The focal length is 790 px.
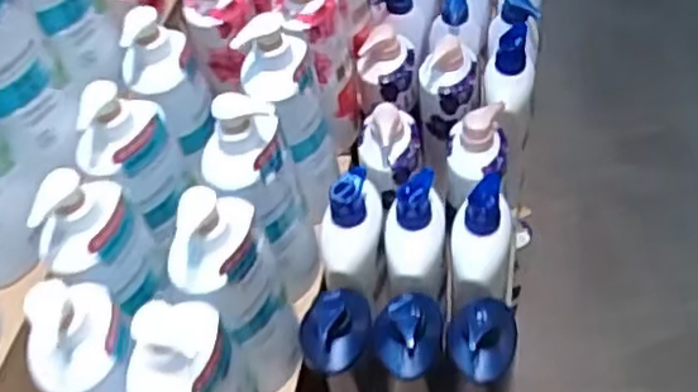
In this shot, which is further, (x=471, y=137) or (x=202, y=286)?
(x=471, y=137)

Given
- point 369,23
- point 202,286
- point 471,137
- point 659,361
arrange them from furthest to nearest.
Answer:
point 659,361 > point 369,23 > point 471,137 > point 202,286

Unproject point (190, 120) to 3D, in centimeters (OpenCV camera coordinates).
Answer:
(-15.8, -7.6, 82.2)

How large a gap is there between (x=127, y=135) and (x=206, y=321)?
0.219 meters

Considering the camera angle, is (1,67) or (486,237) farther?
(486,237)

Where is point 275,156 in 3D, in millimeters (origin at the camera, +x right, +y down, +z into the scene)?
(-66, -36, 731)

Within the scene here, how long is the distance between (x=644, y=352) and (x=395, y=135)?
1.035 metres

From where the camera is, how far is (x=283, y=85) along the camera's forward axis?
756 mm

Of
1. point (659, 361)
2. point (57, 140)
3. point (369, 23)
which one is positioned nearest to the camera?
point (57, 140)

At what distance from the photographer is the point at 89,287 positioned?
0.656 m

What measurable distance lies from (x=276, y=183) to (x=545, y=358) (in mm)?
1065

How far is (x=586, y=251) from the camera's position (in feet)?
7.373

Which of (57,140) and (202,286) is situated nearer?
(202,286)

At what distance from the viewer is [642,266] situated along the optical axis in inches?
90.23

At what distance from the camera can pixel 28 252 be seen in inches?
28.31

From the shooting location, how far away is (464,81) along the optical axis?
929 millimetres

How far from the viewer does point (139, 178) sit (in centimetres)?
74.6

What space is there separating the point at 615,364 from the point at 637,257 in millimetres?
756

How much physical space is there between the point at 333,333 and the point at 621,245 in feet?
5.720

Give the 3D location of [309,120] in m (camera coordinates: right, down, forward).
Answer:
(-0.039, -0.077, 0.817)

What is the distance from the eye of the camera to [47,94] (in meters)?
0.719

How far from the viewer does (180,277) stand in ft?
2.129

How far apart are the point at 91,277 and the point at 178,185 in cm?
16.2
